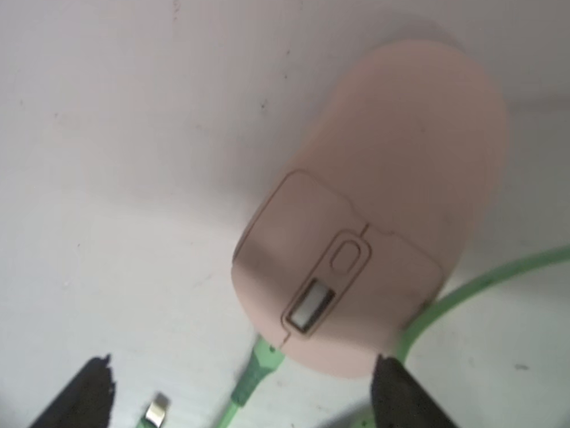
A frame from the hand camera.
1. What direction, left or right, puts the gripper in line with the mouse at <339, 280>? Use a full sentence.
The mouse at <339, 280> lies to the gripper's right.
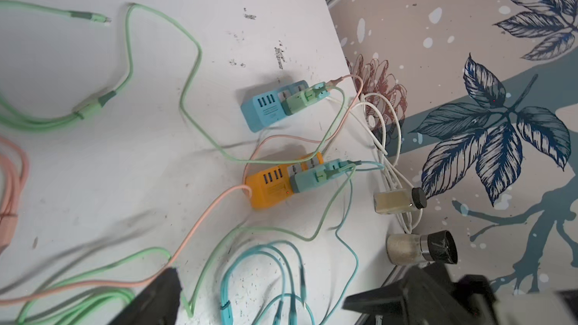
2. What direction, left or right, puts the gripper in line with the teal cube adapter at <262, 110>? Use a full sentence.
The teal cube adapter at <262, 110> lies to the gripper's left.
